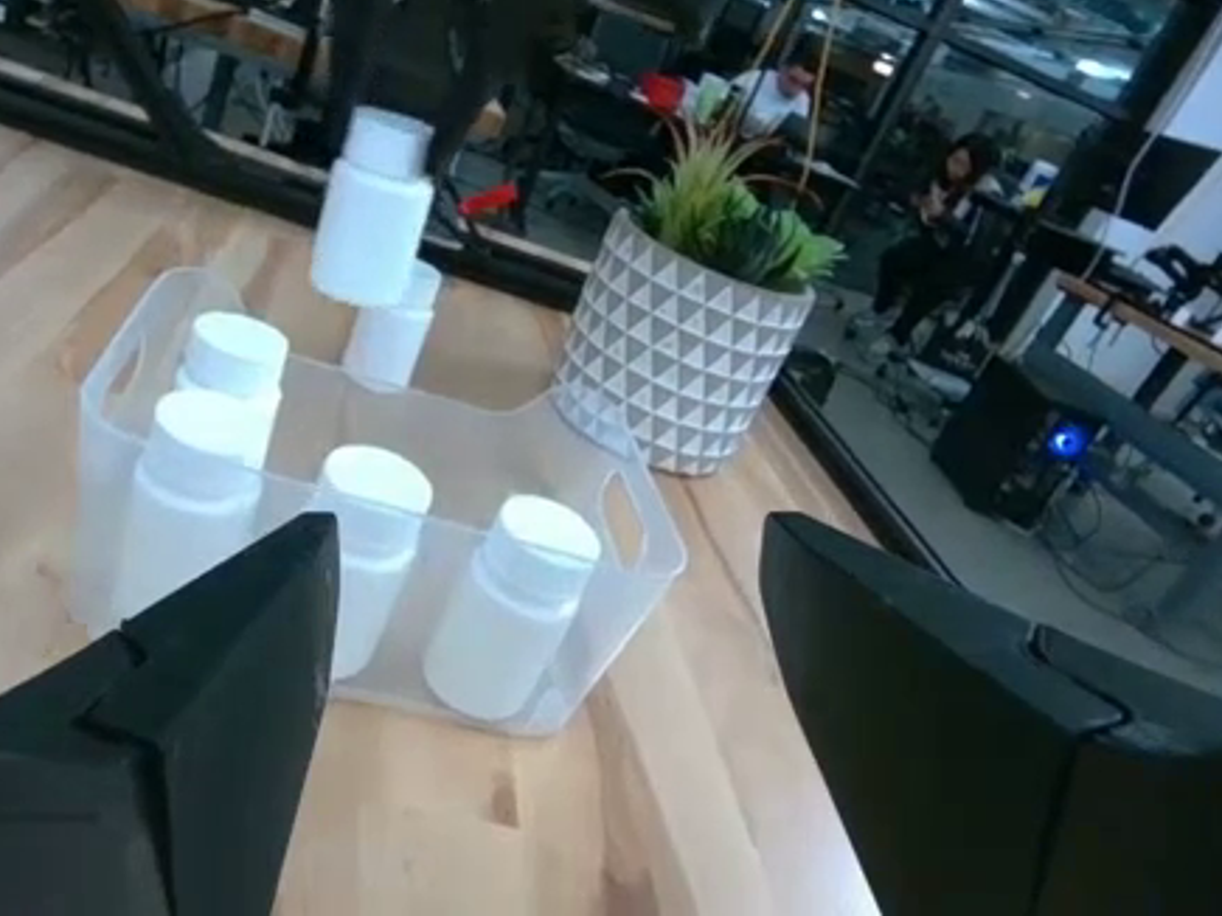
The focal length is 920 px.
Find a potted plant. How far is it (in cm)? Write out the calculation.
Location: (700, 296)
Edges: (601, 247), (790, 346)
Span in pixels = sqrt((790 - 601)^2 + (346 - 247)^2) = 213 px
Actual span: about 12.4 cm
Distance from the camera = focal length * actual span / span in pixels = 920 * 12.4 / 213 = 53.6 cm
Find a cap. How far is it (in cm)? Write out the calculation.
Location: (231, 363)
Edges: (190, 342), (282, 367)
Span in pixels = sqrt((282 - 190)^2 + (367 - 342)^2) = 95 px
Actual span: about 2.9 cm
Distance from the camera = focal length * actual span / span in pixels = 920 * 2.9 / 95 = 28.1 cm
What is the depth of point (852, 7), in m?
4.204
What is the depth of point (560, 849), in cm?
28.5
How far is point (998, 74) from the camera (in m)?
4.230
